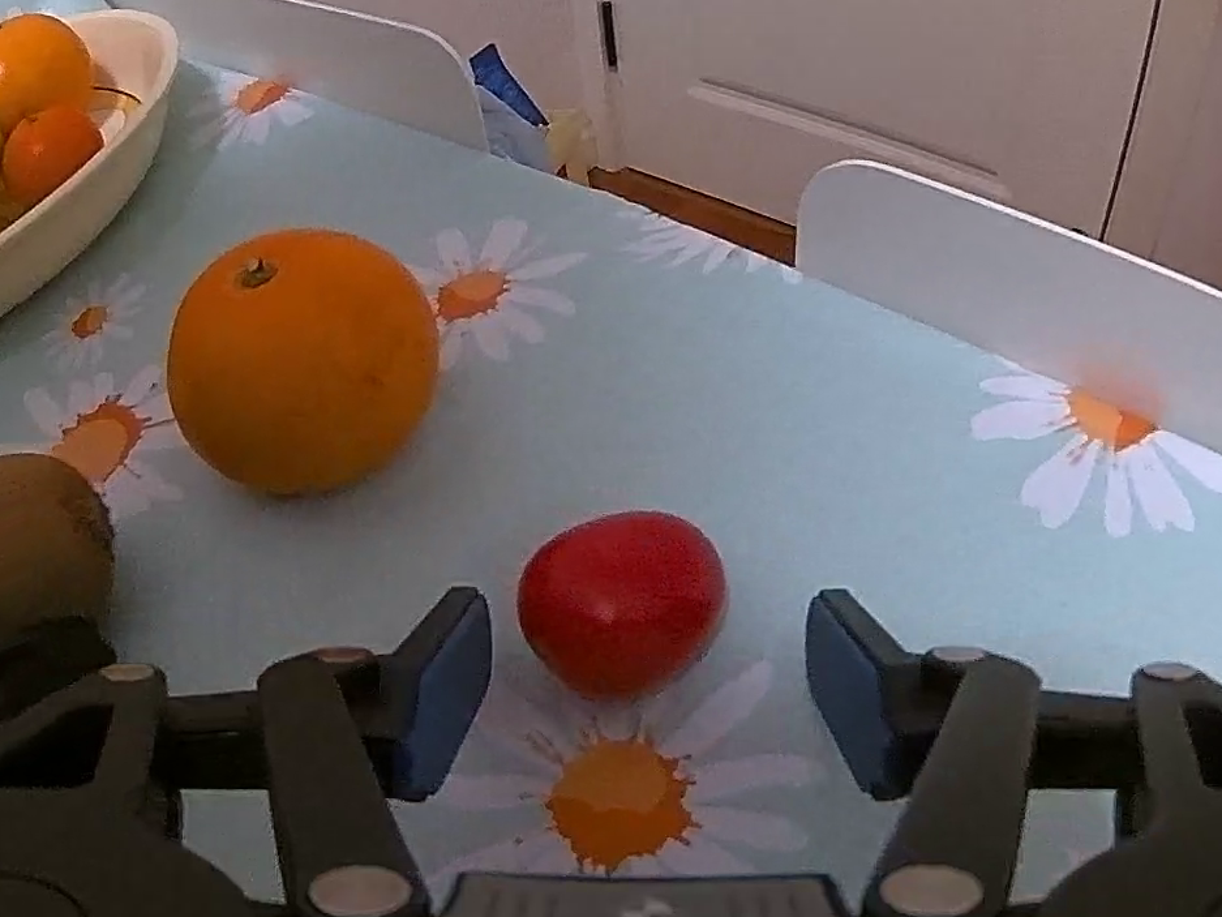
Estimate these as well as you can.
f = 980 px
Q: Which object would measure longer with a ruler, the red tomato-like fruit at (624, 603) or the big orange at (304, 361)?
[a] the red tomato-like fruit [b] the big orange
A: b
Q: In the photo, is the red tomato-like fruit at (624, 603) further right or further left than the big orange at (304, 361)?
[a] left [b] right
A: b
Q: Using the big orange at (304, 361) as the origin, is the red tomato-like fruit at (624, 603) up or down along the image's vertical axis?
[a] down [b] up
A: a
